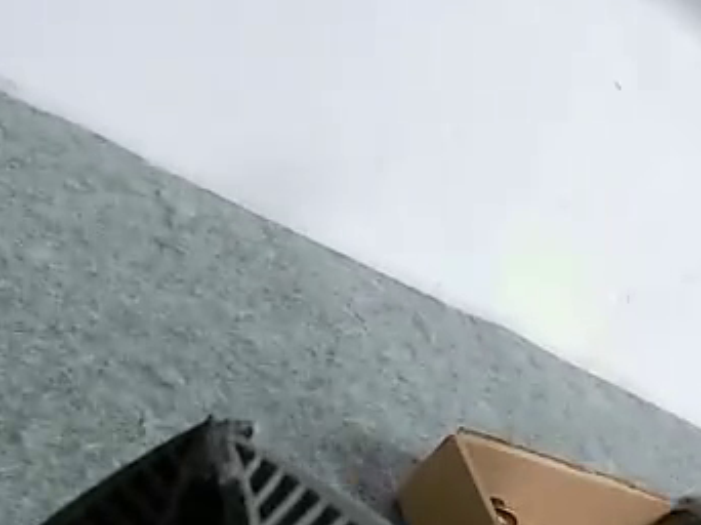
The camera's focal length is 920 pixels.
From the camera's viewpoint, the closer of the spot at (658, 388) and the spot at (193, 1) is the spot at (193, 1).
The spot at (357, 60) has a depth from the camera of 46.1 cm.
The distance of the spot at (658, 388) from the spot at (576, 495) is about 26.9 cm.
